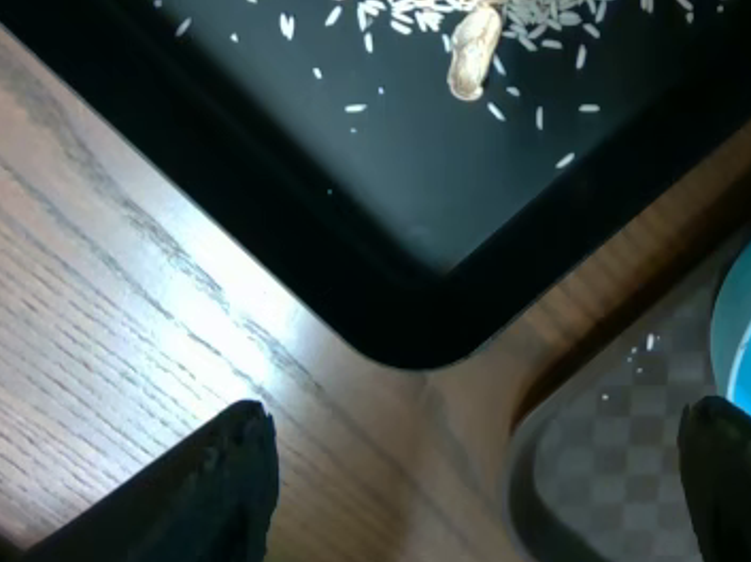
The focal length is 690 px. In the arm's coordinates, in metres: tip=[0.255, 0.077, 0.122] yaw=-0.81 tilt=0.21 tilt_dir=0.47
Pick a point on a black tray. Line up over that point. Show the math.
Black tray: at (418, 222)
Where the gripper would land: (446, 194)
Error right in the image: about -0.009 m
Error up in the image: about -0.009 m
Image right, in the arm's axes = (cos(yaw), sin(yaw)) = (cos(-0.81), sin(-0.81)) = (0.689, -0.724)
Image up, in the arm's axes = (-sin(yaw), cos(yaw)) = (0.724, 0.689)
Move = error right * image right + error up * image up = -0.009 * (0.689, -0.724) + (-0.009) * (0.724, 0.689) = (-0.013, 0.000) m
New position = tip + move = (0.255, 0.077) + (-0.013, 0.000) = (0.242, 0.077) m
Distance to move = sqrt((-0.013)^2 + 0.000^2) = 0.013 m
Lined up before moving (within 0.02 m)? 0.013 < 0.02, so yes
